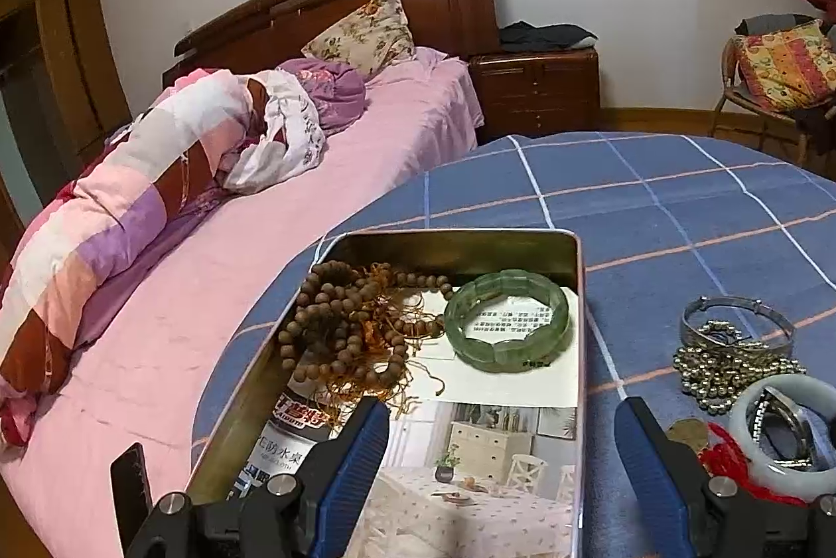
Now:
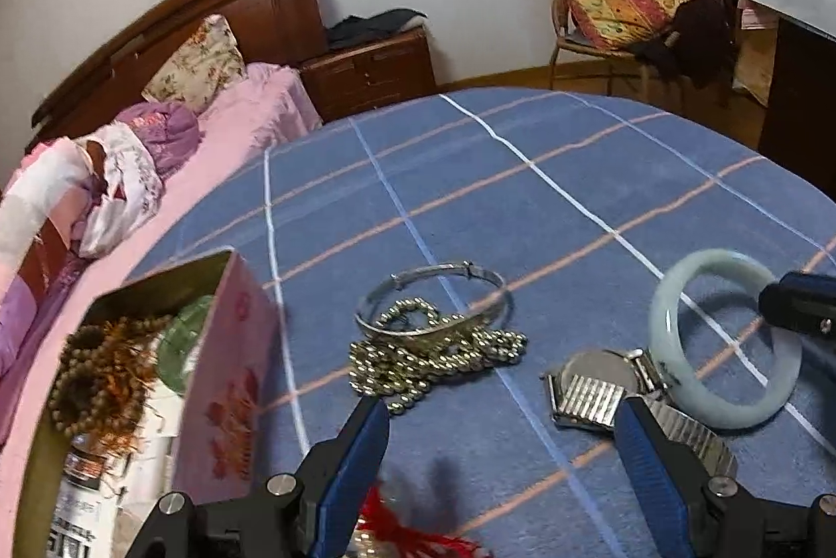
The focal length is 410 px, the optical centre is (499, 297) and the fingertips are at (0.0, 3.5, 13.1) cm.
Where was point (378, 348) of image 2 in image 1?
[707, 356]
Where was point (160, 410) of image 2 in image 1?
[436, 371]
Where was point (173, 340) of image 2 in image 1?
[461, 304]
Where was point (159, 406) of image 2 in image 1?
[435, 367]
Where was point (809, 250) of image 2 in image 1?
out of view
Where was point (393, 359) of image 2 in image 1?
[719, 368]
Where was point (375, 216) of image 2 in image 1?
[663, 238]
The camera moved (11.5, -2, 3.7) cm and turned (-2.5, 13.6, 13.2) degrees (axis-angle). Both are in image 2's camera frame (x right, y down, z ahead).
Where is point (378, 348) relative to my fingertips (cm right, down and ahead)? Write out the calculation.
Same point in image 1: (707, 356)
Lens distortion: too large to triangulate
Depth ≈ 17.0 cm
Right of the camera ≈ -5.2 cm
Down from the camera ≈ 2.2 cm
From the fingertips = (right, down, depth) − fingertips = (-5.2, 2.2, 17.0) − (0.0, 3.5, 13.1) = (-5.2, -1.3, 3.9) cm
Between the fingers? no
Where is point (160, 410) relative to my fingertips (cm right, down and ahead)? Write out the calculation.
Same point in image 1: (436, 371)
Lens distortion: too large to triangulate
Depth ≈ 16.3 cm
Right of the camera ≈ -18.9 cm
Down from the camera ≈ 6.3 cm
From the fingertips = (right, down, depth) − fingertips = (-18.9, 6.3, 16.3) − (0.0, 3.5, 13.1) = (-18.9, 2.8, 3.2) cm
Between the fingers? no
